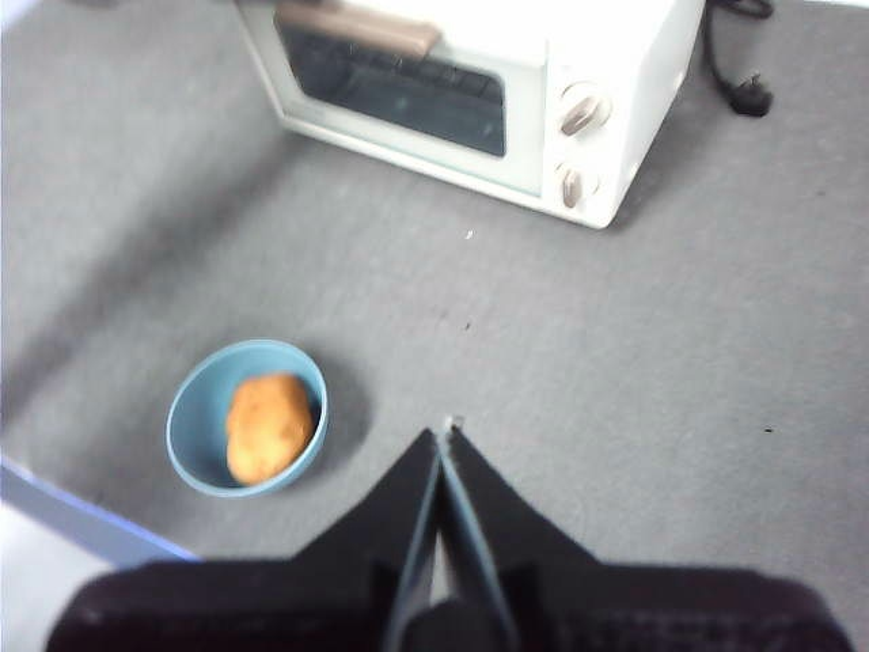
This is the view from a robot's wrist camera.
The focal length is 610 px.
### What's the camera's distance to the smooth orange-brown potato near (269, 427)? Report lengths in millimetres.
452 mm

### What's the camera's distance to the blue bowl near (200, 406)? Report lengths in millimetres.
486 mm

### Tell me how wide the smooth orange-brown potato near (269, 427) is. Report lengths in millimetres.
62 mm

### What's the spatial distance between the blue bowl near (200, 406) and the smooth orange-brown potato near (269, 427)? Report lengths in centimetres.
7.3 cm

